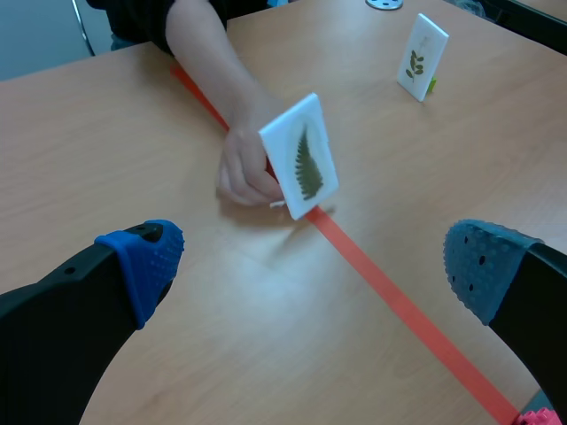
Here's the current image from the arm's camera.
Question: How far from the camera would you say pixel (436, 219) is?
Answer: 37.4 cm

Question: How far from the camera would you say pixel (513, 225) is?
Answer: 37.3 cm

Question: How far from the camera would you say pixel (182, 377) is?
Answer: 27.3 cm

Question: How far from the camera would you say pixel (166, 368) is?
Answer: 27.7 cm

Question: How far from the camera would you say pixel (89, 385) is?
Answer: 7.8 cm

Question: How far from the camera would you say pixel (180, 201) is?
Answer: 37.7 cm

